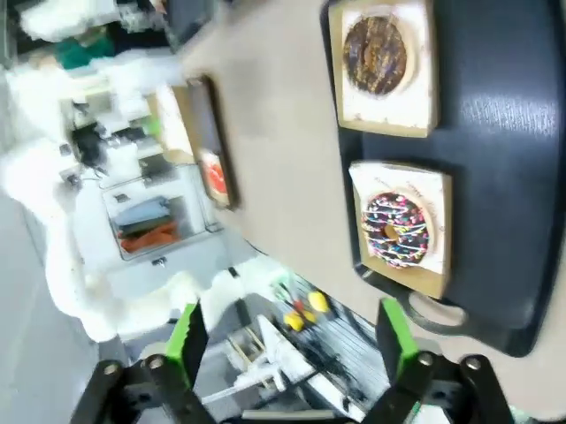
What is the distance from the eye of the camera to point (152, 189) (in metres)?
4.179

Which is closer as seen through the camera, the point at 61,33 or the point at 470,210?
the point at 470,210

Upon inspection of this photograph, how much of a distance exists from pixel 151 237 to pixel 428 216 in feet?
13.627

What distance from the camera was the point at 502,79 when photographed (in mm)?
215

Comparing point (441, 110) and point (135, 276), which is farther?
point (135, 276)

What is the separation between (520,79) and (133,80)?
13.540ft

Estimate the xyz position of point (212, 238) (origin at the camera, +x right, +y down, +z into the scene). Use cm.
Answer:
(-107.4, 27.2, 453.1)

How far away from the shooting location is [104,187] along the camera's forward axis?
3.865 meters

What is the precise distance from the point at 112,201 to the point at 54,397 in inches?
104.51

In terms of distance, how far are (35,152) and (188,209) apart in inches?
159.66

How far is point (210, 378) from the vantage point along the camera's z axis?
3.802m

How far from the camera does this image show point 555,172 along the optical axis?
0.200 metres

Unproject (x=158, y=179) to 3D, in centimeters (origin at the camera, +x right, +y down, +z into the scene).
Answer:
(-179.3, -55.0, 421.5)

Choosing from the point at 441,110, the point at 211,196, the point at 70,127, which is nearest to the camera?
the point at 441,110

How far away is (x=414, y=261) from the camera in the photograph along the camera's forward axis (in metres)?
0.339

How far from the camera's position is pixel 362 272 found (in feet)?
1.482

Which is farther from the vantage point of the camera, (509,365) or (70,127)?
(70,127)

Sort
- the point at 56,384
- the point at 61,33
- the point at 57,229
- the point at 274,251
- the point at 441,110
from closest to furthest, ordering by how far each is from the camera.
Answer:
the point at 441,110 → the point at 57,229 → the point at 274,251 → the point at 61,33 → the point at 56,384

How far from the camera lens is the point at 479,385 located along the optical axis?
7.4 centimetres

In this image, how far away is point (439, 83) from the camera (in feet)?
0.874

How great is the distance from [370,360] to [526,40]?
82.5 centimetres

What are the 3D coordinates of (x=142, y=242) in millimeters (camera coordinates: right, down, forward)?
(-1897, 306, 3922)

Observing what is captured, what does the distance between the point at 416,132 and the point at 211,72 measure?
0.640 meters
